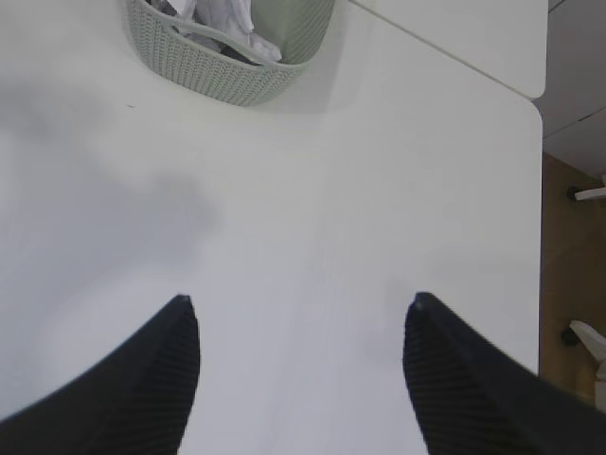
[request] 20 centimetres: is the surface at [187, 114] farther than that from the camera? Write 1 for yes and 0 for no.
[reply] 1
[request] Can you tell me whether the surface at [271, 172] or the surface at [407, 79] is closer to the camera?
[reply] surface at [271, 172]
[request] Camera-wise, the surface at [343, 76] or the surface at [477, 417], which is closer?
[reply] surface at [477, 417]
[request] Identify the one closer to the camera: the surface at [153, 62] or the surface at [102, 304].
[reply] surface at [102, 304]
